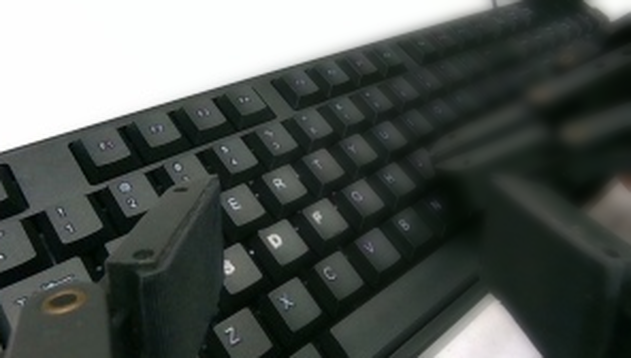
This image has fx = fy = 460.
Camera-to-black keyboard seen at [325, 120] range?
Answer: about 7.6 inches
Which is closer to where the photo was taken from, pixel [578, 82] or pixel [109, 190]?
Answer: pixel [109, 190]
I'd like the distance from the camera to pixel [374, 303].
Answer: about 6.0 inches
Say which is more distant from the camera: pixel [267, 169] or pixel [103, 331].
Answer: pixel [267, 169]
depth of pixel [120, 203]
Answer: about 5.8 inches
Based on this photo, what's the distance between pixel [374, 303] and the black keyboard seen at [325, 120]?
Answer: about 3.1 inches
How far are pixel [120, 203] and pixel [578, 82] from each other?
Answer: about 6.8 inches
